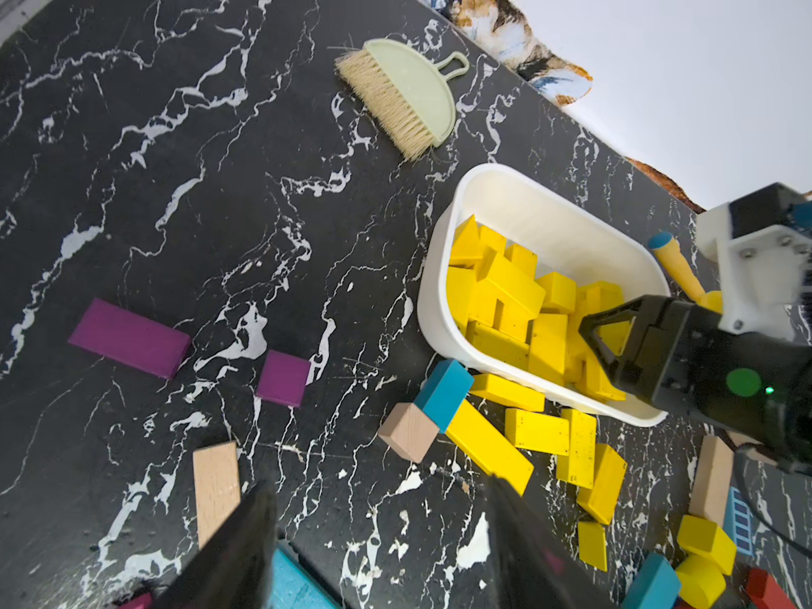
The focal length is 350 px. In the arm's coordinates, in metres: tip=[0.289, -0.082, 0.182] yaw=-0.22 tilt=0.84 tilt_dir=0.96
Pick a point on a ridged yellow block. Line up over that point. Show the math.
Ridged yellow block: pixel (534, 430)
Going straight down, the gripper lands at: (292, 446)
Gap right in the image ≈ 0.203 m
Gap up in the image ≈ 0.007 m
Image right, in the arm's axes = (cos(yaw), sin(yaw)) = (cos(-0.22), sin(-0.22)) = (0.976, -0.218)
Image up, in the arm's axes = (-sin(yaw), cos(yaw)) = (0.218, 0.976)
Move = gap right · image right + gap up · image up = 0.203 · (0.976, -0.218) + 0.007 · (0.218, 0.976) = (0.200, -0.037) m
Goal = tip + move = (0.289, -0.082) + (0.200, -0.037) = (0.489, -0.119) m
Length of the move = √(0.200² + (-0.037)²) = 0.203 m
Lined up already (within 0.02 m)? 0.203 ≥ 0.02, so no
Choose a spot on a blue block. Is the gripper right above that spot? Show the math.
Blue block: pixel (441, 396)
Going straight down, the gripper lands at: (292, 446)
Gap right in the image ≈ 0.106 m
Gap up in the image ≈ 0.033 m
Image right, in the arm's axes = (cos(yaw), sin(yaw)) = (cos(-0.22), sin(-0.22)) = (0.976, -0.218)
Image up, in the arm's axes = (-sin(yaw), cos(yaw)) = (0.218, 0.976)
Move = gap right · image right + gap up · image up = 0.106 · (0.976, -0.218) + 0.033 · (0.218, 0.976) = (0.111, 0.009) m
Goal = tip + move = (0.289, -0.082) + (0.111, 0.009) = (0.400, -0.073) m
Length of the move = √(0.111² + 0.009²) = 0.111 m
Lined up (within 0.02 m)? 0.111 ≥ 0.02, so no
